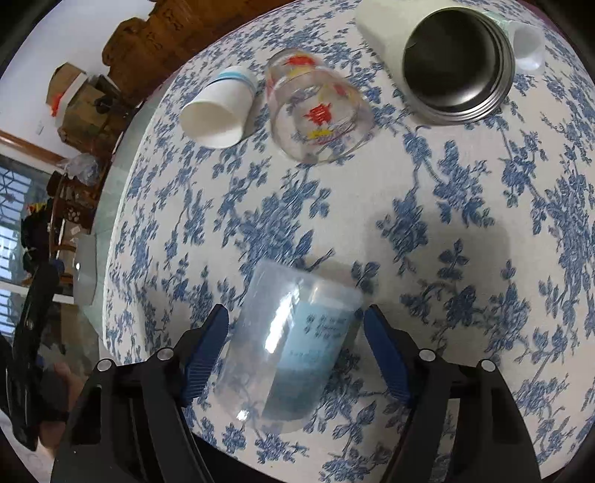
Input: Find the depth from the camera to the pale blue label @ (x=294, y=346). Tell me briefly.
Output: Approximately 8.5 cm.
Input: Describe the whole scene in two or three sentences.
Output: A black gripper with two blue-padded fingers reaches towards a translucent container with printed text on a table covered by a white cloth with blue flowers. Further back on the table are a paper cup, a clear glass with red decoration and a pale cylindrical vessel lying with its metallic inside showing. Wooden furniture, a cardboard box and a window are visible in the room beyond.
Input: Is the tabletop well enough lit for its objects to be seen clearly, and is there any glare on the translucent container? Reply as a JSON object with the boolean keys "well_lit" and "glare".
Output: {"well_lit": true, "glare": true}
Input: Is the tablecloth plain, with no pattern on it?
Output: No, it has a floral pattern.
